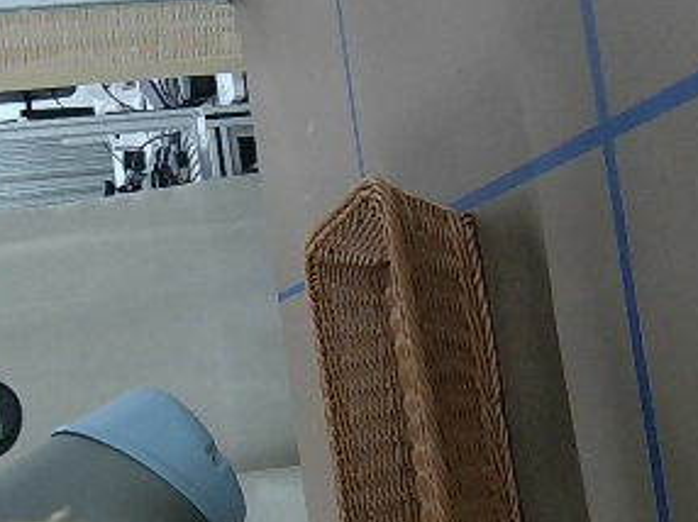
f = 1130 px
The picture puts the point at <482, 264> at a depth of 29.0 inches.
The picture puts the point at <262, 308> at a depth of 74.3 inches.
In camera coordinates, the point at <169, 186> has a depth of 75.0 inches.
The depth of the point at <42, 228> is 72.7 inches.
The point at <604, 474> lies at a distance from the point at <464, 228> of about 7.7 inches.
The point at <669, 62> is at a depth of 20.5 inches.
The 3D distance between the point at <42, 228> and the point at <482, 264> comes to 49.6 inches.
